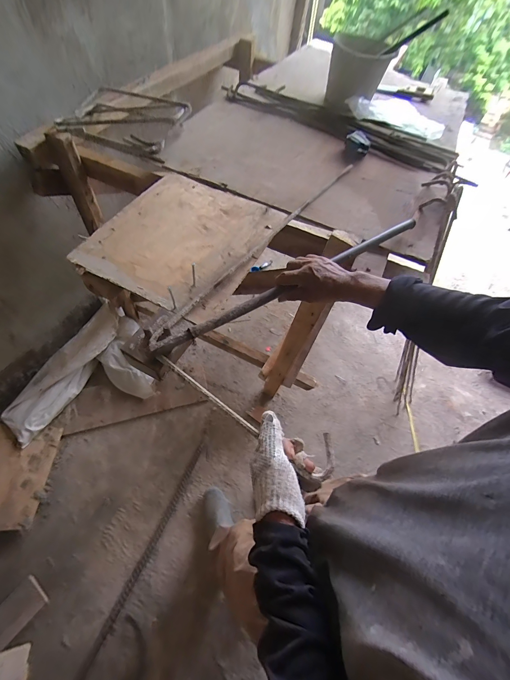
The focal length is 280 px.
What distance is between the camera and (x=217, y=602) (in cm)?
102.3

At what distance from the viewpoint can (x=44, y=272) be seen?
1.099 m

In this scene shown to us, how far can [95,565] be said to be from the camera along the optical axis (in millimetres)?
1043

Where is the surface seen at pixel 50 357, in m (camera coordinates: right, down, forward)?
(-0.921, 0.080, 1.269)

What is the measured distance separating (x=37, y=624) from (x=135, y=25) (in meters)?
2.045

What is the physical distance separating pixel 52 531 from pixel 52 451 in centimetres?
30.0

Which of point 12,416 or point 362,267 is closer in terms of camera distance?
point 362,267

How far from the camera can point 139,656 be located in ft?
3.090

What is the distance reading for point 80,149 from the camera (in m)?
0.839

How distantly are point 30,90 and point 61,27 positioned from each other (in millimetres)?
198

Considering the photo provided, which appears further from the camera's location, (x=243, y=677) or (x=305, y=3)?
(x=305, y=3)

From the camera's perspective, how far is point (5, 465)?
1.100 m

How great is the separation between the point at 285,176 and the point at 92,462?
4.340 feet

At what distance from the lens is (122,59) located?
0.963m

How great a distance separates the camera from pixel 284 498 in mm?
332

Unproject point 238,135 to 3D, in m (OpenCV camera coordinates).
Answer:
(-0.051, -0.640, 0.884)

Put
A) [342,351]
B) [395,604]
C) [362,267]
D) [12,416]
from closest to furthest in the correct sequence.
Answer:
[395,604]
[362,267]
[12,416]
[342,351]

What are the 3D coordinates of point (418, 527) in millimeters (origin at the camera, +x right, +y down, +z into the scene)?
(138, 159, 239)

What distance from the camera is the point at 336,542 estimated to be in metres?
0.310

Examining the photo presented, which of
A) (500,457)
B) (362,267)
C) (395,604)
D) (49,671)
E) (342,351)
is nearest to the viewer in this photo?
(395,604)

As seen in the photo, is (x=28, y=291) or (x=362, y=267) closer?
(x=362, y=267)

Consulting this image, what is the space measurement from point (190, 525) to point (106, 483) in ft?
1.289

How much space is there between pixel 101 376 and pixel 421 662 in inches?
58.31
